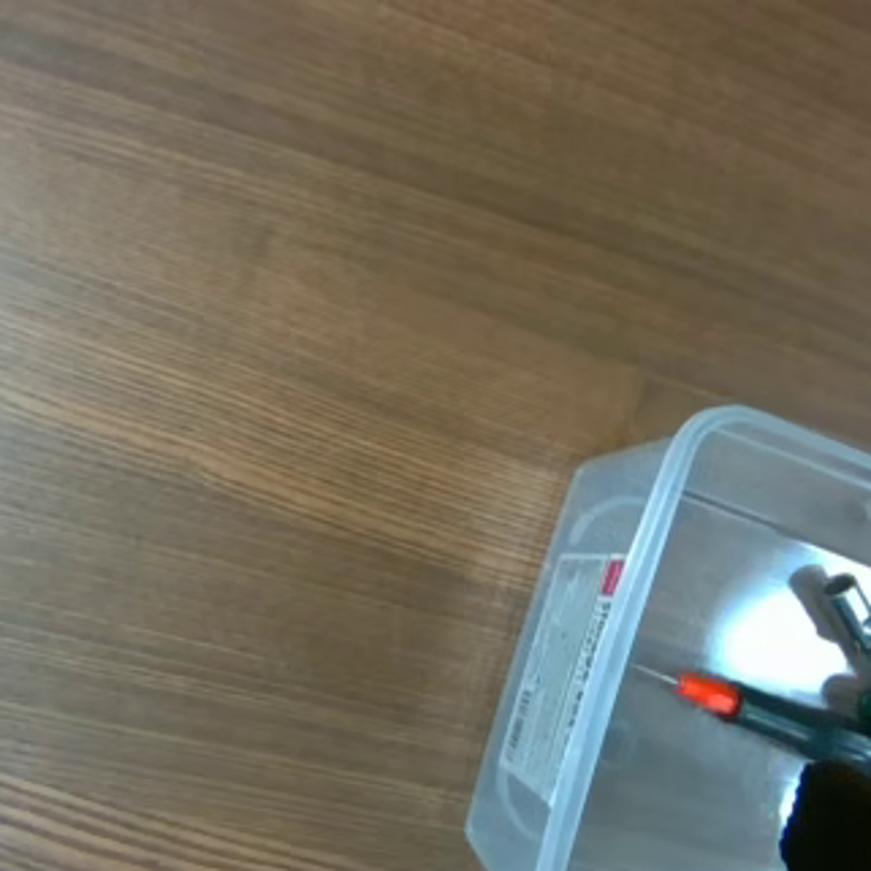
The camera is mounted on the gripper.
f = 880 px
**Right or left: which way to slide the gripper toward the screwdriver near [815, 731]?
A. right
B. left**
A.

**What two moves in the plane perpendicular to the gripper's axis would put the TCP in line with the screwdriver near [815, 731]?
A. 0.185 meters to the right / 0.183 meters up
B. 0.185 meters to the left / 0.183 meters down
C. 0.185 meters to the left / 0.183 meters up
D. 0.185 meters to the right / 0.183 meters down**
D.

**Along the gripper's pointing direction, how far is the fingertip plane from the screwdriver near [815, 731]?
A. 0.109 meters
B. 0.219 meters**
B.

